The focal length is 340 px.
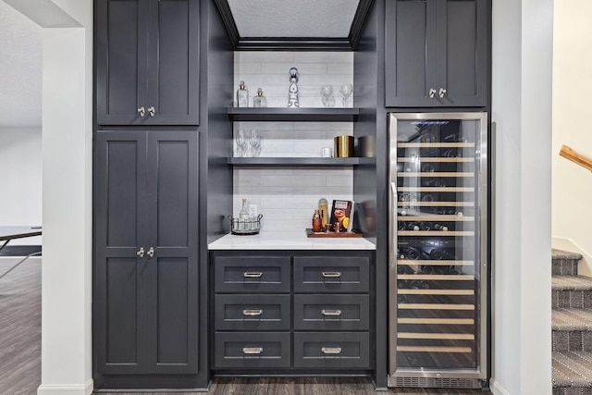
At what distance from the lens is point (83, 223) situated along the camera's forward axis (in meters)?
2.09

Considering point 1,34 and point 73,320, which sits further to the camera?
point 1,34

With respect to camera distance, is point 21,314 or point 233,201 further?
point 21,314

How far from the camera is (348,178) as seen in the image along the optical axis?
302 centimetres

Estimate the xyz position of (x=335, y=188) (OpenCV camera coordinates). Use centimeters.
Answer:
(35, -8, 303)

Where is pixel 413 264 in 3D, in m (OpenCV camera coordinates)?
(0.76, 0.43, 2.20)

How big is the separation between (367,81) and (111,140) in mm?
1758

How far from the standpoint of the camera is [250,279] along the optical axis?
2232 mm

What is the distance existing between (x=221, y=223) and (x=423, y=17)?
77.5 inches

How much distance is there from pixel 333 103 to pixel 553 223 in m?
2.30

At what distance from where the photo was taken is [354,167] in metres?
2.96

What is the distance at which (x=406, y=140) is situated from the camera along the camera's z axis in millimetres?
2180

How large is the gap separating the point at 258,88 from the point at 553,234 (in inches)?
117

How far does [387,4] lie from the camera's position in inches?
85.5

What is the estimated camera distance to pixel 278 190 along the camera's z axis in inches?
119

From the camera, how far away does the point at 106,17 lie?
2143 millimetres

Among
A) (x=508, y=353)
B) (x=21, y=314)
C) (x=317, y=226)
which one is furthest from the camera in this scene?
(x=21, y=314)

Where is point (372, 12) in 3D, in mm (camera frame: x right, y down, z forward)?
(516, -1252, 2305)

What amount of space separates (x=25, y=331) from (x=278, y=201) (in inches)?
106

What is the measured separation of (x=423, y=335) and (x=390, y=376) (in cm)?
33

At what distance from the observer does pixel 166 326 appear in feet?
7.04

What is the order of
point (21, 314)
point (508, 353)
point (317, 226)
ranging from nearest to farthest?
point (508, 353) < point (317, 226) < point (21, 314)

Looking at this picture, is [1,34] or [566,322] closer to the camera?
[566,322]
